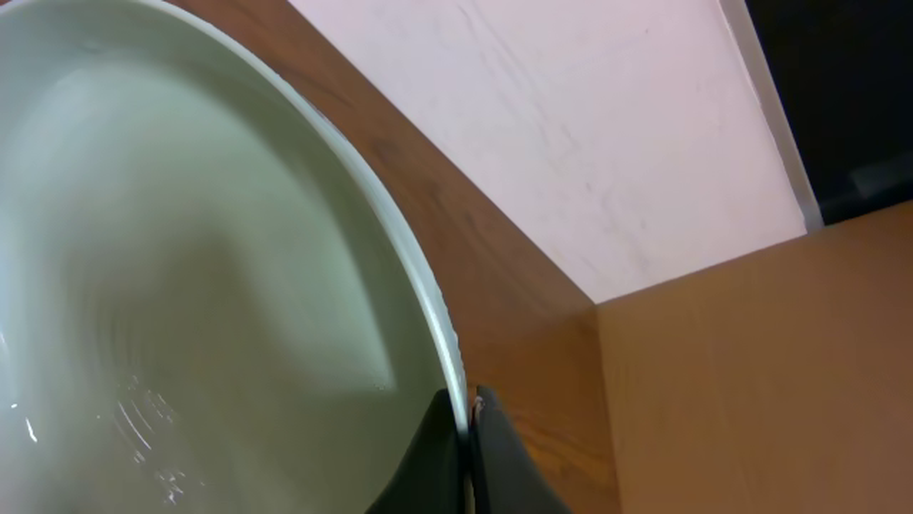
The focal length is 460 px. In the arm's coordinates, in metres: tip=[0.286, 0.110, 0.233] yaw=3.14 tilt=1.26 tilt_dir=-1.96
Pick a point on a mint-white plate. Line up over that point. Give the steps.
Mint-white plate: pixel (170, 257)
Going straight down, the gripper lands at: (253, 475)
Gap right in the picture ~ -0.044 m
Gap up in the picture ~ 0.054 m
Picture right, in the arm's axes = (cos(yaw), sin(yaw)) = (cos(3.14), sin(3.14)) = (-1.000, 0.002)
Picture up, in the arm's axes = (-sin(yaw), cos(yaw)) = (-0.002, -1.000)
Move = gap right * picture right + gap up * picture up = -0.044 * (-1.000, 0.002) + 0.054 * (-0.002, -1.000) = (0.044, -0.054) m
Goal = tip + move = (0.286, 0.110) + (0.044, -0.054) = (0.330, 0.056) m
Length of the move = sqrt(0.044**2 + (-0.054)**2) = 0.070 m
Lined up before moving (within 0.02 m)? 0.070 >= 0.02, so no
